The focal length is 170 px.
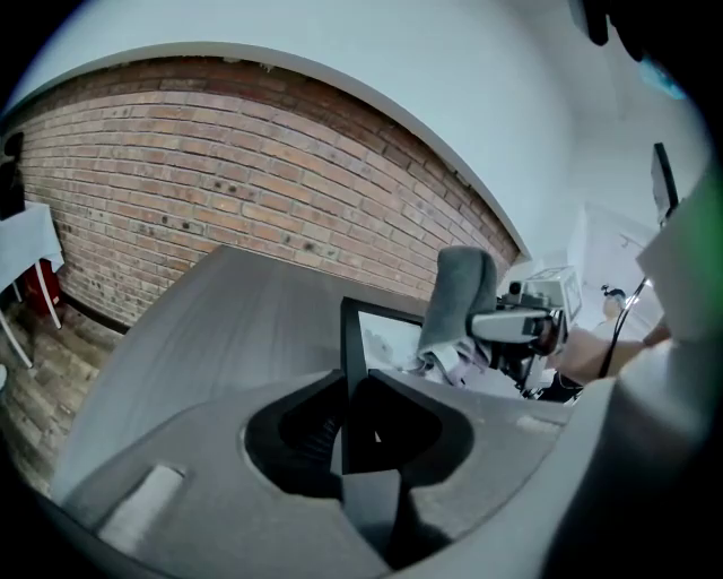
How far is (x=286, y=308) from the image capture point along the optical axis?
0.444 metres

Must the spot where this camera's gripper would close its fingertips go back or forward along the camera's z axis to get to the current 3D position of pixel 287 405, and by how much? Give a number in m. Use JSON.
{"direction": "back", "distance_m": 0.046}

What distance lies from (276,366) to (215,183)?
0.672 metres

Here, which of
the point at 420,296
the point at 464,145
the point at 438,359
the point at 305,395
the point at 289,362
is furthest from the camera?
the point at 420,296

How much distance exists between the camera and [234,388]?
21.3 centimetres

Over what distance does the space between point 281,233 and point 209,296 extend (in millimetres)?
382

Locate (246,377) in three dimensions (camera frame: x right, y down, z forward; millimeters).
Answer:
(-192, 151, 240)

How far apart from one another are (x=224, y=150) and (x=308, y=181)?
0.342 m

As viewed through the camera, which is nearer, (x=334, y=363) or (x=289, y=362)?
(x=289, y=362)

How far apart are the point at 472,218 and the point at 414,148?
539 mm

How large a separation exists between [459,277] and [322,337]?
34.4cm

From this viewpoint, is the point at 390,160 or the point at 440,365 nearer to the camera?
the point at 440,365

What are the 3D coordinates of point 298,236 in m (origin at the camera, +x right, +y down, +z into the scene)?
(-0.250, -0.209, 0.657)

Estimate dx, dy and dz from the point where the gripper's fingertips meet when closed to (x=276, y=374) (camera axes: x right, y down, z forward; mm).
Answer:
(-160, 103, 162)

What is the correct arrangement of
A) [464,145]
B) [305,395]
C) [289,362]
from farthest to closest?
[464,145] > [289,362] > [305,395]

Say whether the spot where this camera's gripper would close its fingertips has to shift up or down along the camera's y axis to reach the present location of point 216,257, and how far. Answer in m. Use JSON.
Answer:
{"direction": "up", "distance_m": 0.160}

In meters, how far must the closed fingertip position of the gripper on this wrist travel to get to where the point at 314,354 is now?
0.283

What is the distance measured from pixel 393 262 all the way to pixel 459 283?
2.311 ft

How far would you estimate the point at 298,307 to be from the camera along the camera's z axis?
1.553 feet

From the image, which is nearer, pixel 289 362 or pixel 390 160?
pixel 289 362

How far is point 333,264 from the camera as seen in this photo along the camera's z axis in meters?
0.761

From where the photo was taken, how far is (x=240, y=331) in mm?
308

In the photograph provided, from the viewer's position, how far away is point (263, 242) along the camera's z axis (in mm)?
623

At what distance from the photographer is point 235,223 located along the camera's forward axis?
1.810 feet

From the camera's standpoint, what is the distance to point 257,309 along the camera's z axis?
1.269ft

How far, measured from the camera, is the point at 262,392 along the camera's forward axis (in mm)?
70

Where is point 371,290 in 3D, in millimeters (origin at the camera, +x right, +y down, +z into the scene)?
(52, 8, 819)
